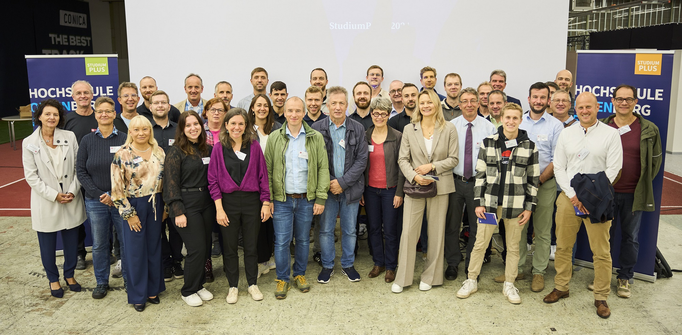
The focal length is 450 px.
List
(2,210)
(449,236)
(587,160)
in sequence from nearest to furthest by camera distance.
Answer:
1. (587,160)
2. (449,236)
3. (2,210)

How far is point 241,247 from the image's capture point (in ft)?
16.9

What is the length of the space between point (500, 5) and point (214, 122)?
3966mm

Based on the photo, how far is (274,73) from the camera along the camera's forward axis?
19.5 feet

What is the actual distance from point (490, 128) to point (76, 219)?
146 inches

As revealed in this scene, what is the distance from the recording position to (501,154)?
358cm

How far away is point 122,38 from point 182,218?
62.5 ft

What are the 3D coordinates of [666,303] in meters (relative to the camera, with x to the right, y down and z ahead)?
(2.64, 1.10, 3.64)

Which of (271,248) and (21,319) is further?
(271,248)

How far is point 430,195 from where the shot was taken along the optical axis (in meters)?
3.73

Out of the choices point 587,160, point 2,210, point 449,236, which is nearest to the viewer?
point 587,160

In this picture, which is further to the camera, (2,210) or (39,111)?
(2,210)

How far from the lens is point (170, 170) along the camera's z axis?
3441 millimetres

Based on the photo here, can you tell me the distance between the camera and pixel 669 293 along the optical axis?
3818 millimetres

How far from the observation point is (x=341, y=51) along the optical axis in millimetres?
5867

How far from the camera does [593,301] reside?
3.69m

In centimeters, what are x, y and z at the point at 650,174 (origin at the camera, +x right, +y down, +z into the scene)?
(252, 6, 366)

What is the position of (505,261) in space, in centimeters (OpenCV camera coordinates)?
(146, 83, 398)

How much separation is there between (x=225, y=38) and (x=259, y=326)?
3.90 metres

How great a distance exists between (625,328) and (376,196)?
2135 mm

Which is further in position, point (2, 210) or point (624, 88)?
point (2, 210)

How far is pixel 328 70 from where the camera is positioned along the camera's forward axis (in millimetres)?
5926

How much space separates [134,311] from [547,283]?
11.7ft
